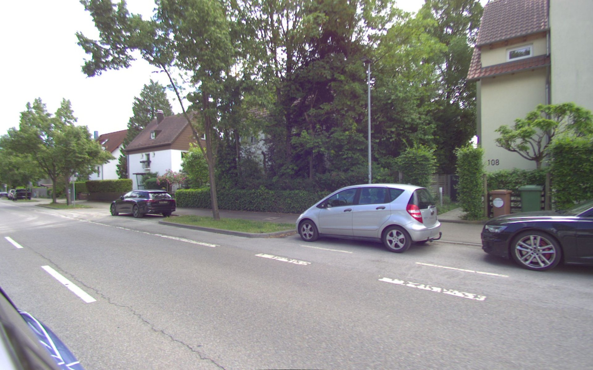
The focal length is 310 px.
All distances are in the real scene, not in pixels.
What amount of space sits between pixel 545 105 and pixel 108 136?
2509 inches

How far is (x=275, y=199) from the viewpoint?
1564 centimetres

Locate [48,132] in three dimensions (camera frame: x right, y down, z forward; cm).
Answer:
(-2560, -526, 3244)

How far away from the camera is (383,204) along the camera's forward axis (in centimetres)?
730

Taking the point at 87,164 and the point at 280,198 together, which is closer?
the point at 280,198

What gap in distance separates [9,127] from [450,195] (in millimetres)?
35453

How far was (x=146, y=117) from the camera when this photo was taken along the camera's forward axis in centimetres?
4490

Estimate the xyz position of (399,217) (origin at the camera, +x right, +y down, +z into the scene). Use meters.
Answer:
(2.44, 0.74, 6.95)

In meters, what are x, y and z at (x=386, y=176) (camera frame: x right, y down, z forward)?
(3.64, -0.27, 11.90)

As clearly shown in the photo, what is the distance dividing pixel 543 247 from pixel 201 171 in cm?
2363

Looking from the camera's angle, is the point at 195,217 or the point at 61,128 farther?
the point at 61,128

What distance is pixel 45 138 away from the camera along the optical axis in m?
30.4

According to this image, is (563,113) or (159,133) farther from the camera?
(159,133)

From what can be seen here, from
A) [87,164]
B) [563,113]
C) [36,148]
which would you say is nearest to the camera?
[563,113]

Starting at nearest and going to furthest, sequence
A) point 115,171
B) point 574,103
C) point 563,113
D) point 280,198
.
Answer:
1. point 574,103
2. point 563,113
3. point 280,198
4. point 115,171

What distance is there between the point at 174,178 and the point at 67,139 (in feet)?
31.6

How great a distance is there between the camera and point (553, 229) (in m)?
5.44

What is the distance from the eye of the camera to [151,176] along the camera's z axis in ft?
120

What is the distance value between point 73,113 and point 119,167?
14745 mm

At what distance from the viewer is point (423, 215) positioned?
272 inches

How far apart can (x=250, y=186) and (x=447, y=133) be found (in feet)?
36.5

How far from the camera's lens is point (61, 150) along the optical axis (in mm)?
26472

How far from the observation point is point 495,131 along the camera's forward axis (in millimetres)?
13585
